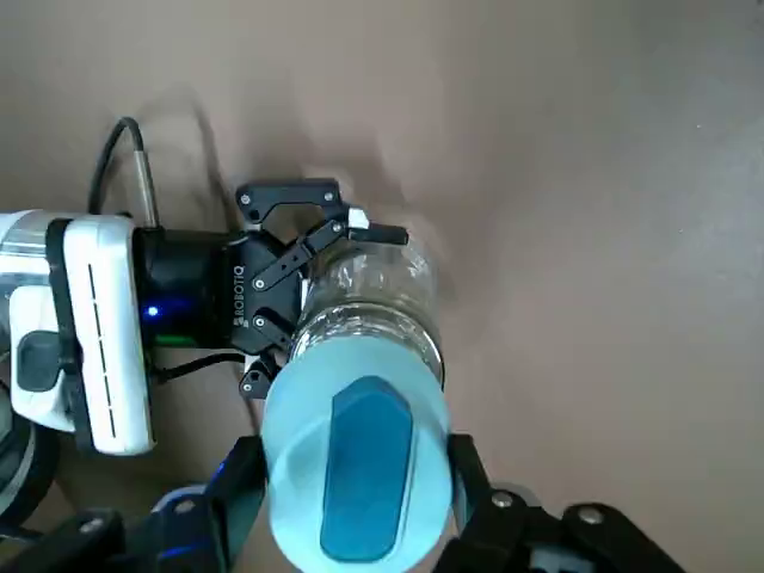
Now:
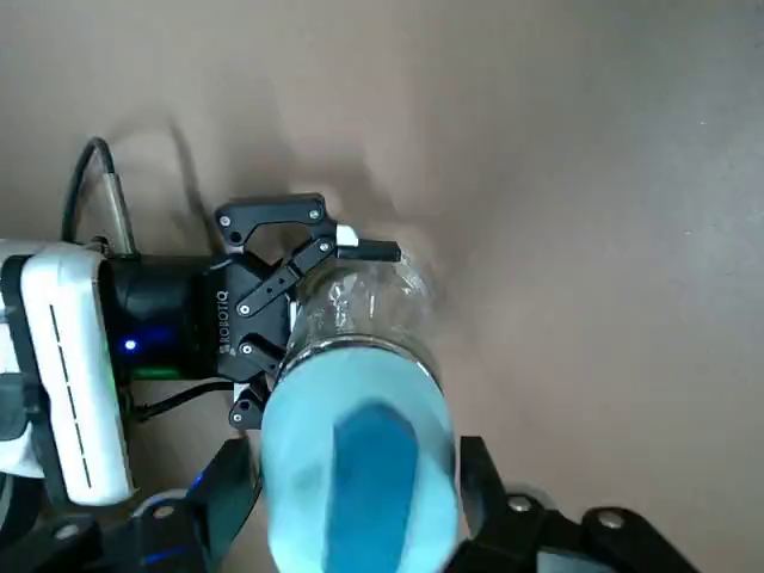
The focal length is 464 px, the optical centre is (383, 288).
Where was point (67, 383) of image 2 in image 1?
[99, 338]
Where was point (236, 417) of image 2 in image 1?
[246, 387]
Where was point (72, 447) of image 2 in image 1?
[100, 397]
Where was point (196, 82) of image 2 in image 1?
[222, 69]
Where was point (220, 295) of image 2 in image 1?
[237, 269]
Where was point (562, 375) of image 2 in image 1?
[557, 363]
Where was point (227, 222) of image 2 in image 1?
[247, 201]
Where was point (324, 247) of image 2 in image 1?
[336, 228]
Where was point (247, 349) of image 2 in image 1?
[260, 321]
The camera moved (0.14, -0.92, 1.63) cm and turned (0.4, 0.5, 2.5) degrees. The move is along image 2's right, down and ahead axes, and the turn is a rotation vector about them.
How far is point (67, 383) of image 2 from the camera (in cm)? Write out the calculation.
Same point in image 1: (99, 338)
Lens distortion: small
Without the rotation = (99, 338) rotated by (-0.4, -0.5, -2.5) degrees = (96, 354)
Shift in x = 96 - 67 = 29 px
Pixels from centre = 96 - 383 = -287 px
Depth = (focal length * move right - pixels from centre * move ahead) / shift = (464 * 0.14 - (-287) * 1.63) / 29 = (64.96 - (-467.81)) / 29 = 532.77 / 29 = 18.4 cm
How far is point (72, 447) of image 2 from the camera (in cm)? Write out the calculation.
Same point in image 1: (100, 397)
Lens distortion: small
Without the rotation = (100, 397) rotated by (-0.4, -0.5, -2.5) degrees = (99, 413)
Shift in y = 413 - 447 = -34 px
Pixels from centre = 413 - 288 = 125 px
Depth = (focal length * move down - pixels from centre * move ahead) / shift = (464 * (-0.92) - 125 * 1.63) / (-34) = (-426.88 - 203.75) / (-34) = -630.63 / (-34) = 18.5 cm
